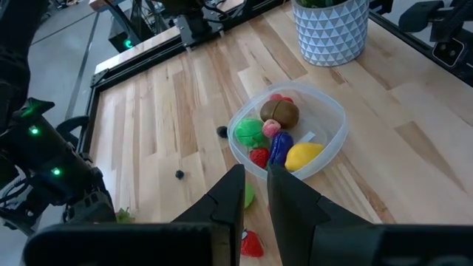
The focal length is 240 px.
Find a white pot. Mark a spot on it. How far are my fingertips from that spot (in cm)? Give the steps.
Where the fingertips would meet: pixel (260, 177), depth ≈ 11.0 cm
White pot: pixel (332, 26), depth ≈ 40.6 cm
Ahead = object depth - fingertip depth = 40.6 - 11.0 = 29.6 cm
Right of the fingertips ≈ 15.2 cm
Down from the fingertips ≈ -20.5 cm
Straight-line distance = sqrt(ahead^2 + right^2 + down^2) = sqrt(29.6^2 + 15.2^2 + (-20.5)^2) = 39.1 cm
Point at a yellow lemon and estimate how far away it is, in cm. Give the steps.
Position in the image: (304, 151)
Opposite edges: (294, 144), (308, 162)
Apparent size = sqrt((308 - 294)^2 + (162 - 144)^2) = 23 px
Real size ≈ 3.2 cm
Depth = focal length * real size / apparent size = 240 * 3.2 / 23 = 33.4 cm
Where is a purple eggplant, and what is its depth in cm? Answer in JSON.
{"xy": [283, 142], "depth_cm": 36.6}
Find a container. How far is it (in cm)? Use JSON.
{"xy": [322, 117], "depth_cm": 41.7}
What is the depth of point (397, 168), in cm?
32.9
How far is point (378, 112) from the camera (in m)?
0.386
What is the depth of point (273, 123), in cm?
38.5
